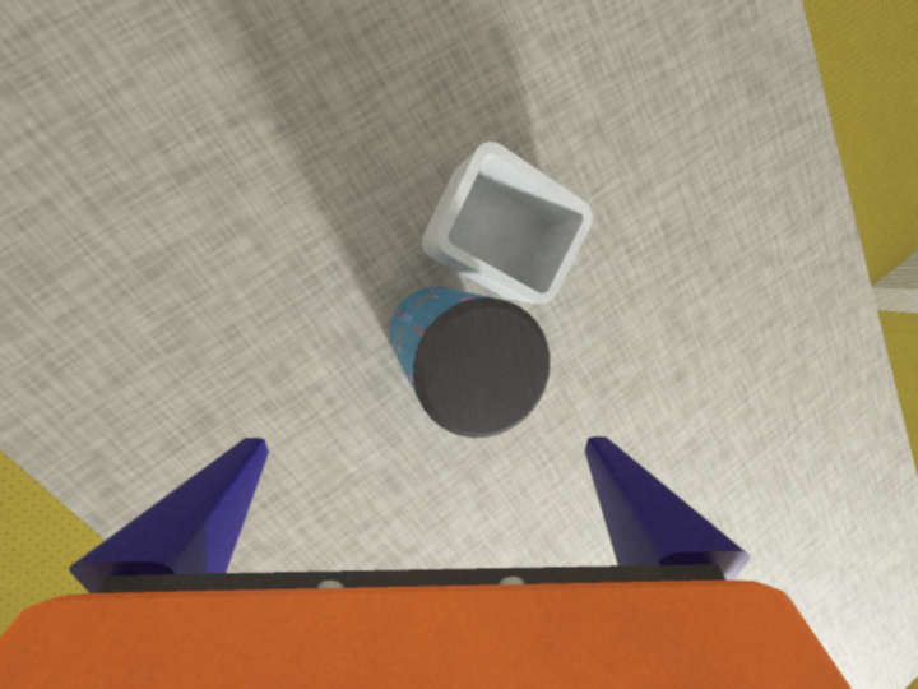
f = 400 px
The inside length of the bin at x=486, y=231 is 7.3 centimeters.
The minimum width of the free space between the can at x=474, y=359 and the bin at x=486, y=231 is 1.4 centimeters.
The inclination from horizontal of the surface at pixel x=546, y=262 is 90°.
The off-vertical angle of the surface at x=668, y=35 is 90°.
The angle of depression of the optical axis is 72°.
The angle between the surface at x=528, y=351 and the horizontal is 0°.
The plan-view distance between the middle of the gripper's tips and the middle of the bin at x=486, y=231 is 11.1 centimeters.
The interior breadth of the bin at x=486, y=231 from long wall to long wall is 5.7 centimeters.
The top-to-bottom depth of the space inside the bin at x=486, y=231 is 4.7 centimeters.
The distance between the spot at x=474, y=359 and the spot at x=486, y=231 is 14.0 centimeters.
